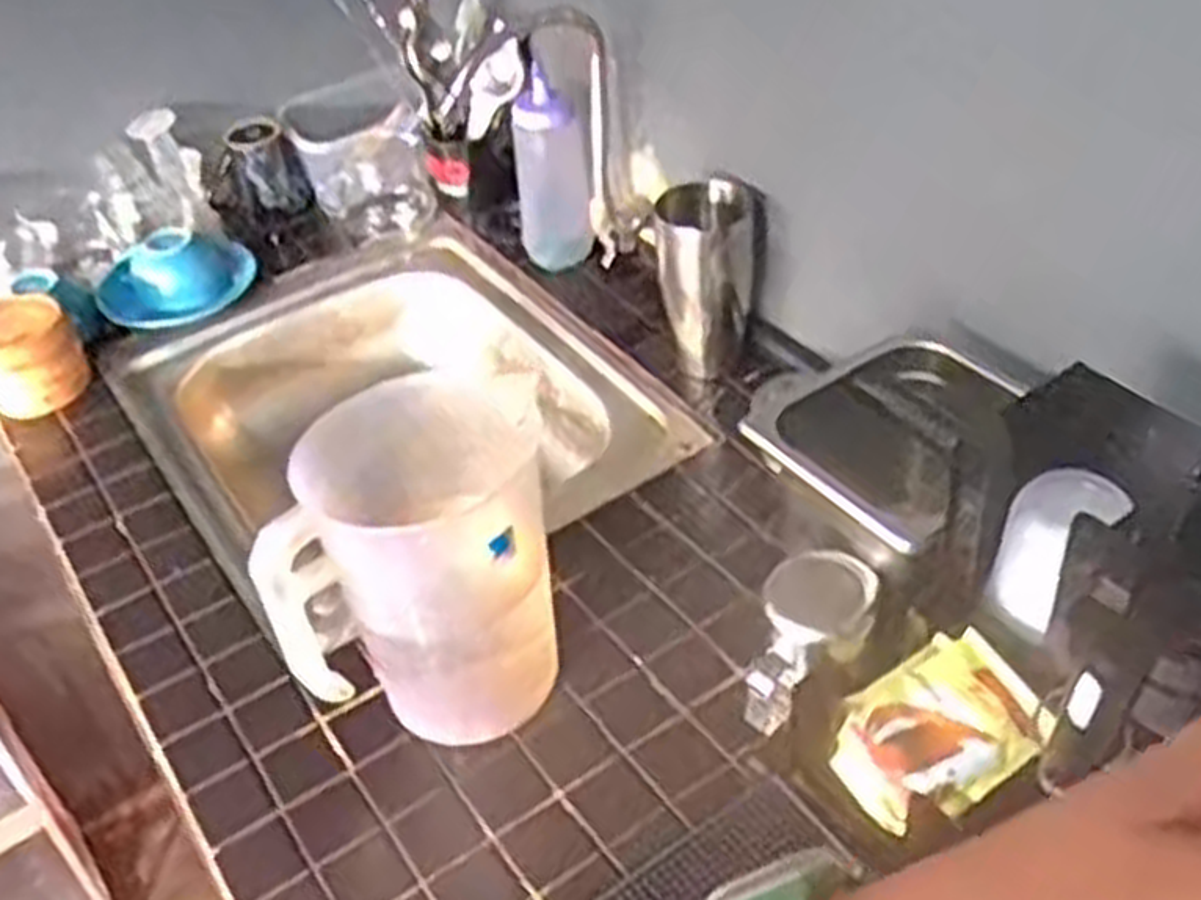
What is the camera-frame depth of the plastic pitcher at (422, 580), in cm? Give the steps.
Edges: (441, 369), (441, 746)
Actual size parallel to the image plane ≈ 25.0 cm
Apparent size = 746 - 369 = 377 px
Focal length ≈ 1220 px
Distance from the camera = focal length · actual size / apparent size = 1220 · 25.0 / 377 = 80.9 cm
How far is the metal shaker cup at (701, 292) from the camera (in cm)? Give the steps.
Edges: (701, 179), (722, 377)
Actual size parallel to the image plane ≈ 17.7 cm
Apparent size = √((722 - 701)² + (377 - 179)²) = 199 px
Distance from the camera = focal length · actual size / apparent size = 1220 · 17.7 / 199 = 108.5 cm
